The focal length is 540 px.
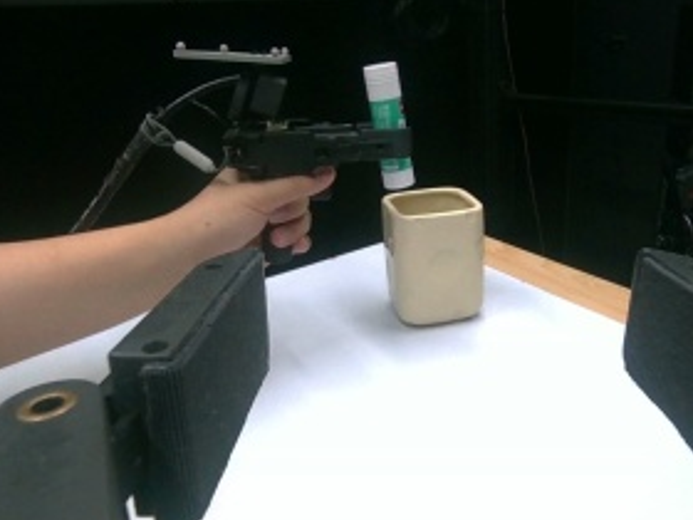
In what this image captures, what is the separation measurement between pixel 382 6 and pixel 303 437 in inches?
48.08

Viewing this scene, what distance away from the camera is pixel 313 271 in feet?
2.106

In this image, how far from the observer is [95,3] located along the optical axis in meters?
0.931

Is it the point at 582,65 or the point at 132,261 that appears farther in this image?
the point at 582,65

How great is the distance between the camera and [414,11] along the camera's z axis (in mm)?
1361

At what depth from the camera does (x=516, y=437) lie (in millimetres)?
348

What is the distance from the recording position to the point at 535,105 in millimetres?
1373

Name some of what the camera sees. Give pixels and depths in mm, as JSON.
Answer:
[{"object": "stick", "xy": [389, 122], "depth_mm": 410}]

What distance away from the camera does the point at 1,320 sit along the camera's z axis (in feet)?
1.164

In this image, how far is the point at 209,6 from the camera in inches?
44.23

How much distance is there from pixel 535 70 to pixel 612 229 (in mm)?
546

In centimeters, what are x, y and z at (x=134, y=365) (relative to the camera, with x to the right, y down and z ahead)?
(-2.7, 1.4, 7.2)

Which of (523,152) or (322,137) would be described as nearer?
(322,137)

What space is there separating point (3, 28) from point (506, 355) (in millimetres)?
1022

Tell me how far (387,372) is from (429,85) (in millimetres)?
1184

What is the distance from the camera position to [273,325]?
524mm

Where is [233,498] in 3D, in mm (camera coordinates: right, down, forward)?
(-66, 141, 326)

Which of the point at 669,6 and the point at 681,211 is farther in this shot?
the point at 681,211
